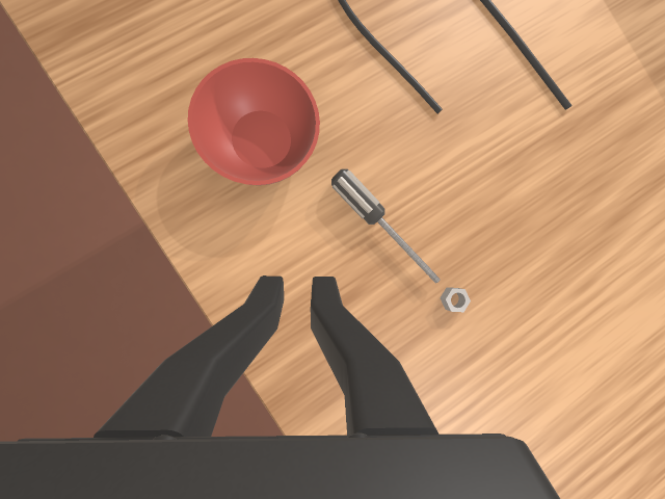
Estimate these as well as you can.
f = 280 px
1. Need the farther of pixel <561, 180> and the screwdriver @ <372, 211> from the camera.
Depth comparison of pixel <561, 180> and the screwdriver @ <372, 211>: the farther is pixel <561, 180>.
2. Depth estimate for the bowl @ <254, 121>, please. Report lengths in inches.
In camera coordinates, the bowl @ <254, 121> has a depth of 9.0 in.
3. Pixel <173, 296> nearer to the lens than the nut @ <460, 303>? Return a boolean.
false
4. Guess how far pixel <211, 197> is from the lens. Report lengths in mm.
Along the camera's viewing axis, pixel <211, 197> is 228 mm out.
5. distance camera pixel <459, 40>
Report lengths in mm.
The camera sees pixel <459, 40> at a depth of 255 mm.
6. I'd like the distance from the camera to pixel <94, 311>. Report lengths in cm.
The z-distance from the camera to pixel <94, 311> is 88.1 cm.
